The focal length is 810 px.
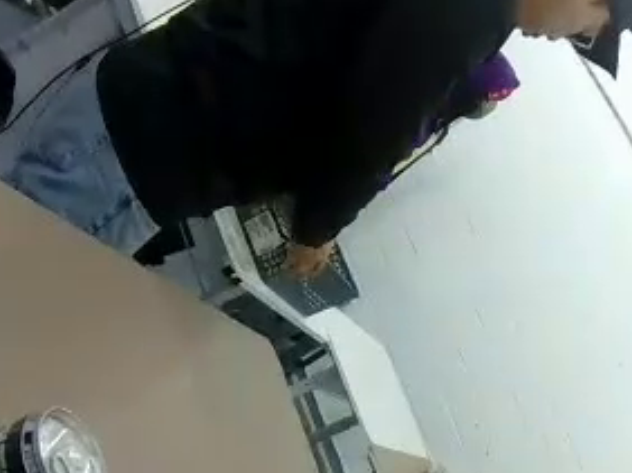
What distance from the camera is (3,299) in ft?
2.141

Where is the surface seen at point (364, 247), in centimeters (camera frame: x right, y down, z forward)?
(31.8, 6.8, 537.5)

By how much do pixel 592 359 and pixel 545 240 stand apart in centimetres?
81.4

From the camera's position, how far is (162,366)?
90.4 centimetres

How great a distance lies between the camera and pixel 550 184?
5033 millimetres

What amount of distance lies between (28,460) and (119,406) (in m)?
0.425

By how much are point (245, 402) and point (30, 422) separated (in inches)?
30.43

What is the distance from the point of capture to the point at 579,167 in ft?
16.416

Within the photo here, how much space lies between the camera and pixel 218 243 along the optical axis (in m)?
1.439

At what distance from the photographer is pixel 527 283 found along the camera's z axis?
484.8 cm

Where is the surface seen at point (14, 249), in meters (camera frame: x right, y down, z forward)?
(-0.274, 0.005, 0.707)

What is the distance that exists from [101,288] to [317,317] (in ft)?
3.495

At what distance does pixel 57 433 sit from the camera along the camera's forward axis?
36.8 centimetres

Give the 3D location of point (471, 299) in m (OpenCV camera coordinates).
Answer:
(0.965, 0.374, 4.951)

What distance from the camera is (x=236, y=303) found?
1539 millimetres

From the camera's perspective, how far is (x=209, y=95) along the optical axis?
117.8cm

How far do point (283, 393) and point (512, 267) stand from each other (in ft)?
12.564
